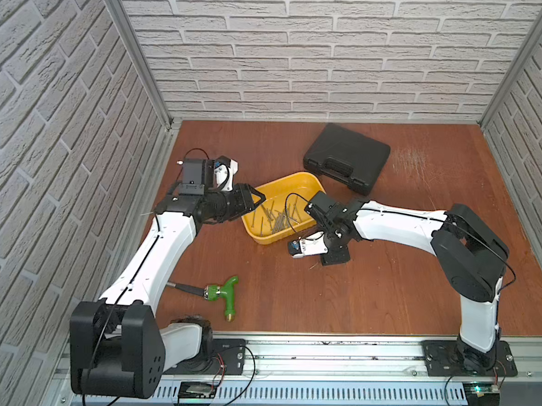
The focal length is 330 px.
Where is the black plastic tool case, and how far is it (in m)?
(357, 159), 1.045 m
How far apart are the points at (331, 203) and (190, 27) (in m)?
0.671
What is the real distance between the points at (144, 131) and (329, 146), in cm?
62.3
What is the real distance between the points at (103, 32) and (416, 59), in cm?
91.4
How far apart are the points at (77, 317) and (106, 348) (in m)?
0.064
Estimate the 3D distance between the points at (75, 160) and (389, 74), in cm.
92.4
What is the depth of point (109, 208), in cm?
92.5
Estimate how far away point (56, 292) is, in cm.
73.2
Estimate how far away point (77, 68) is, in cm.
78.4
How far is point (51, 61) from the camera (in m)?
0.701
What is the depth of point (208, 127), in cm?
122.6
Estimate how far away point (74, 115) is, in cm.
77.1
